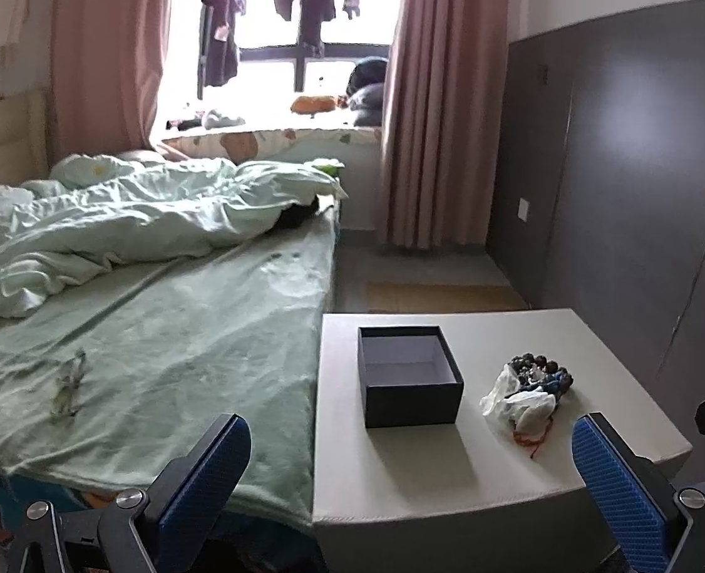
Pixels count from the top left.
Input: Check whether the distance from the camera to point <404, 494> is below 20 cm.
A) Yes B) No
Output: B) No
